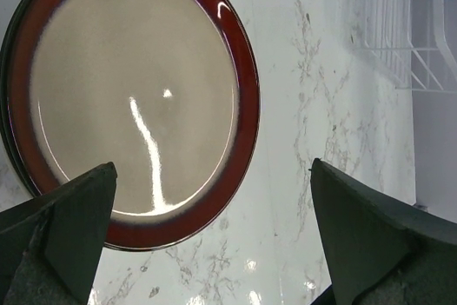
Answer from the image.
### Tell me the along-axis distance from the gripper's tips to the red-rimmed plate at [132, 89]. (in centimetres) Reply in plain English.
8.9 centimetres or so.

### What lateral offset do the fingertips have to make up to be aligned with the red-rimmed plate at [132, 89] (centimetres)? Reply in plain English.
From here, 5.5 centimetres to the left.

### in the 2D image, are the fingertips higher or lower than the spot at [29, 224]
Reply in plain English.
In the 2D image, the fingertips appear higher than the spot at [29, 224].

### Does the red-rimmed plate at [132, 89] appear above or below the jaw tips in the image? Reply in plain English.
In the image, the red-rimmed plate at [132, 89] is above the jaw tips.

